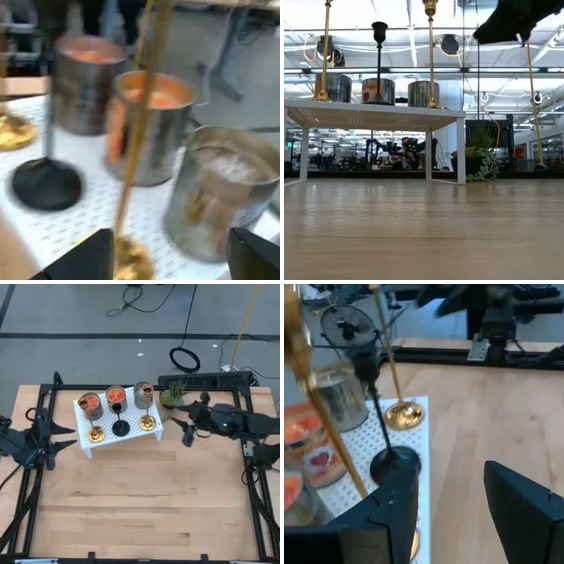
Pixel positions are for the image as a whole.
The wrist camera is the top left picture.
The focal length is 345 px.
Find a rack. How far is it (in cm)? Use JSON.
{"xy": [62, 239], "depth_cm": 27.3}
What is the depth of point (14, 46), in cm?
205.3
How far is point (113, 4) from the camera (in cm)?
225.8
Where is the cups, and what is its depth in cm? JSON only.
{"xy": [222, 197], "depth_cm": 24.0}
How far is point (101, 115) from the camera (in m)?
0.384
